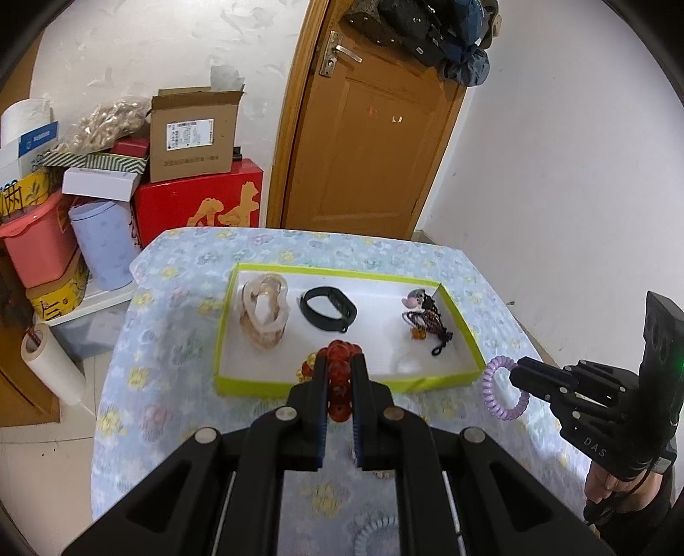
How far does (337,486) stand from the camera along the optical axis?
6.66 inches

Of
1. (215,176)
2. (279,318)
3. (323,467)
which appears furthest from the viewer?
(215,176)

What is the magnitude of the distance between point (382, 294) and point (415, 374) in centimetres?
12.4

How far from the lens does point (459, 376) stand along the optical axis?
0.809ft

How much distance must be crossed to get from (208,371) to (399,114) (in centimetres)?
116.4

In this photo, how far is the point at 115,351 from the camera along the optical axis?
0.637ft

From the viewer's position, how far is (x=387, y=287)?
1.150ft

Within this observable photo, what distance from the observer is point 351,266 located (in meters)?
0.396

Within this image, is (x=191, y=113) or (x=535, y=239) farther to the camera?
(x=535, y=239)

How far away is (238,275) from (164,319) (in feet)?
0.340

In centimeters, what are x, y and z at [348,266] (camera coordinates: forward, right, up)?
(39.1, 1.4, 4.0)

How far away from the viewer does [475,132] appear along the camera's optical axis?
107.7 centimetres

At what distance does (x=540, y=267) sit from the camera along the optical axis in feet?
3.166

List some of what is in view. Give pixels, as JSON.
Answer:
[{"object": "red bead bracelet", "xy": [340, 377]}]

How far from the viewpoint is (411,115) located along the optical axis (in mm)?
951

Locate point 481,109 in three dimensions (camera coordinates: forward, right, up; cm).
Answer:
(99.1, 76.1, 98.0)

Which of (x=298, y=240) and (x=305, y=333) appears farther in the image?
(x=298, y=240)

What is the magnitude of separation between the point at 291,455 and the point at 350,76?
1.042 m
